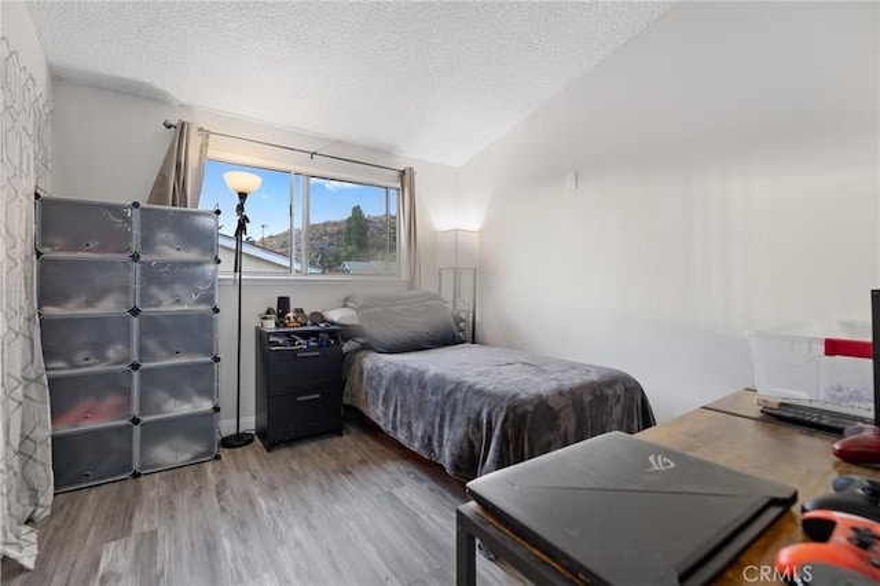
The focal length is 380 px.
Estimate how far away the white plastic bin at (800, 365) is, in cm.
117.4
